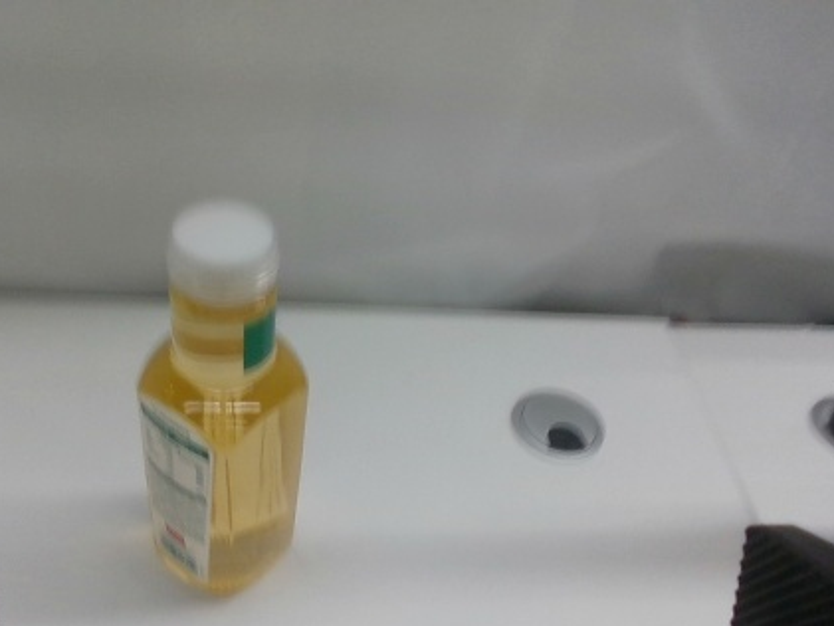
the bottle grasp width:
6.8 centimetres
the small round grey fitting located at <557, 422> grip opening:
5.7 centimetres
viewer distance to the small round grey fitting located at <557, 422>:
54.3 centimetres
